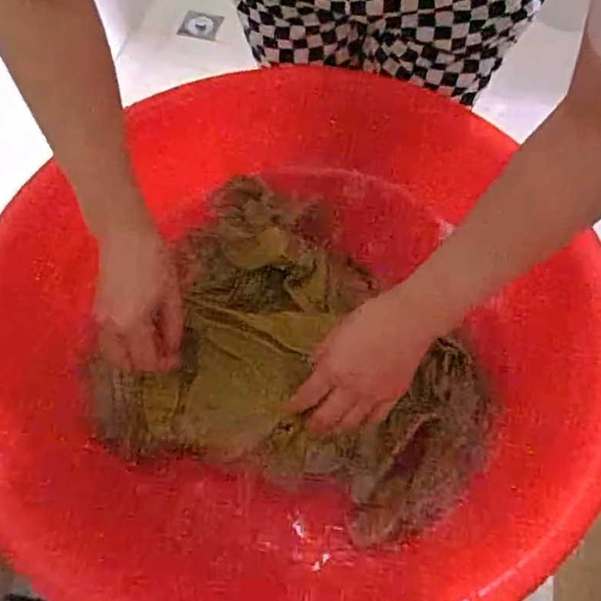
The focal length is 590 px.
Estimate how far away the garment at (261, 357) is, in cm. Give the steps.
Edge pixels: (180, 239), (477, 466)
Real size ≈ 36.2 cm
Size in pixels = sqrt((477 - 180)^2 + (466 - 239)^2) = 374 px
Depth = focal length * real size / size in pixels = 590 * 36.2 / 374 = 57.1 cm
